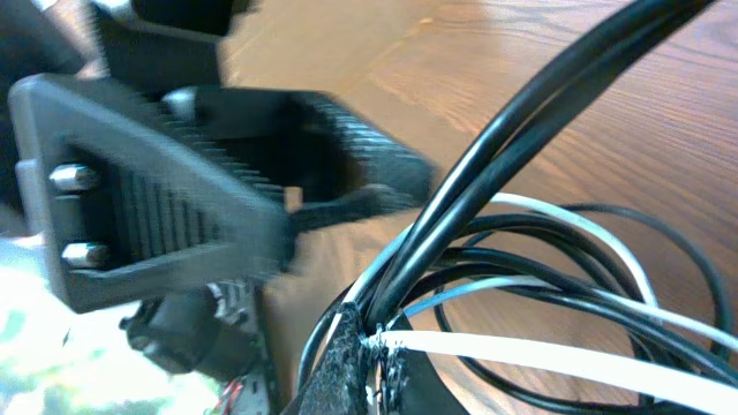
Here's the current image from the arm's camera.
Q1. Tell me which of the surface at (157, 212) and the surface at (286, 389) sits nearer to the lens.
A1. the surface at (286, 389)

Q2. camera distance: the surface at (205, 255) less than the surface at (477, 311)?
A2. yes

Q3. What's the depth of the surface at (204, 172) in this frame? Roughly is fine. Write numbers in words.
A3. three inches

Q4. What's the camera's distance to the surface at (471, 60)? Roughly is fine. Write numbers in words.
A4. twenty-six inches

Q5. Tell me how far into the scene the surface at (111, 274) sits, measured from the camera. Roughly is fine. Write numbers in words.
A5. four inches

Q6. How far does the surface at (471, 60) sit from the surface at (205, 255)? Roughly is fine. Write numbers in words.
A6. twenty-six inches

